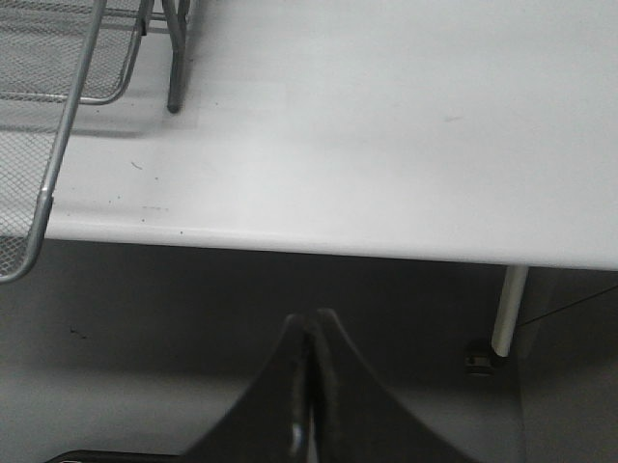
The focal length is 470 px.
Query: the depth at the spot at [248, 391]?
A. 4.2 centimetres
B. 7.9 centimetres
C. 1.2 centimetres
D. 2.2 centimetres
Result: B
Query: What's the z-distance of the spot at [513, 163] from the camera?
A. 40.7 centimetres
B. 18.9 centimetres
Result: A
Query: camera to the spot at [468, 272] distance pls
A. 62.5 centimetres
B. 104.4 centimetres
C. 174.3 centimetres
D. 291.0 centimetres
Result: B
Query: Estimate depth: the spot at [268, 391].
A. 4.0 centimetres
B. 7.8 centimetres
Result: B
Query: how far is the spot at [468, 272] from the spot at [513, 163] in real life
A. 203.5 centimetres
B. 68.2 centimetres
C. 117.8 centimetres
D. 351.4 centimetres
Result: B
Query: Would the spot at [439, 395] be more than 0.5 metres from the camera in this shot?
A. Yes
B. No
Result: A
